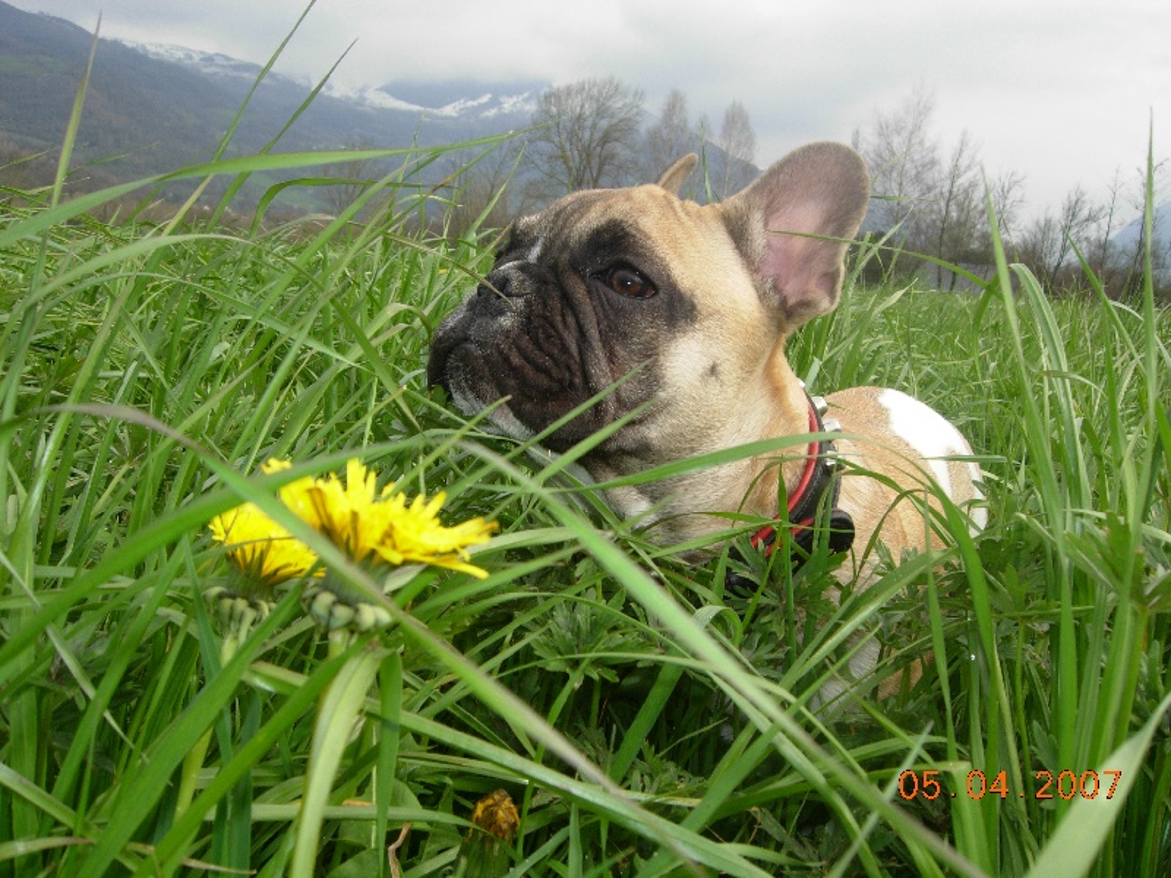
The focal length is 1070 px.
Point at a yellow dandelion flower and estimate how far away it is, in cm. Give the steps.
Location: (264, 539)
Opposite edges: (264, 467), (278, 583)
Apparent size = sqrt((278 - 264)^2 + (583 - 467)^2) = 117 px
Real size: about 3.2 cm
Depth = focal length * real size / apparent size = 1070 * 3.2 / 117 = 29.3 cm
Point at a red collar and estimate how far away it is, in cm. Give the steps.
Location: (810, 499)
Opposite edges: (741, 584), (827, 406)
Apparent size = sqrt((827 - 741)^2 + (584 - 406)^2) = 198 px
Real size: about 10.2 cm
Depth = focal length * real size / apparent size = 1070 * 10.2 / 198 = 55.1 cm
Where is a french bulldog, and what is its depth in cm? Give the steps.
Location: (696, 353)
Opposite edges: (489, 274), (977, 467)
Apparent size = sqrt((977 - 489)^2 + (467 - 274)^2) = 525 px
Real size: about 31.0 cm
Depth = focal length * real size / apparent size = 1070 * 31.0 / 525 = 63.2 cm
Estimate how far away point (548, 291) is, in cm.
62.8
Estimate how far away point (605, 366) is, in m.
0.607
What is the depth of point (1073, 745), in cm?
32.6
